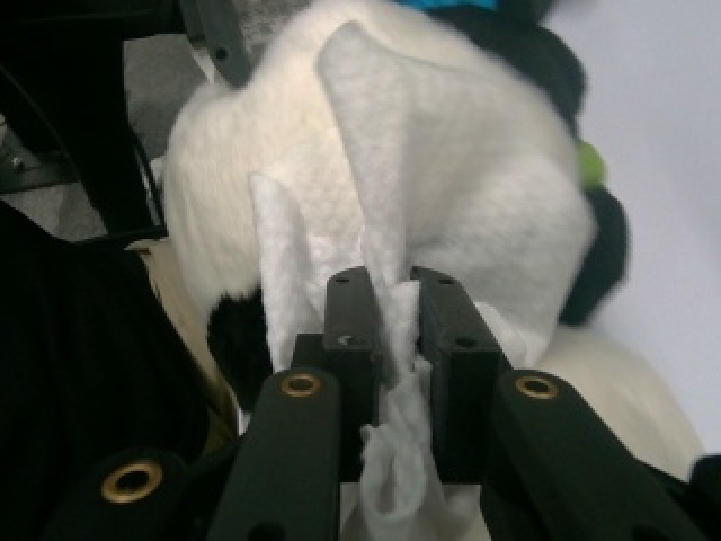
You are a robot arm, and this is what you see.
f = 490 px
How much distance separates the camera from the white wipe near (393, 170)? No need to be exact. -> 10 cm
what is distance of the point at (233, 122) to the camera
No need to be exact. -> 13 cm
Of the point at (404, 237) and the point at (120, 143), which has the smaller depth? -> The point at (404, 237)
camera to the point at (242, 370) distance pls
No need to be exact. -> 13 cm
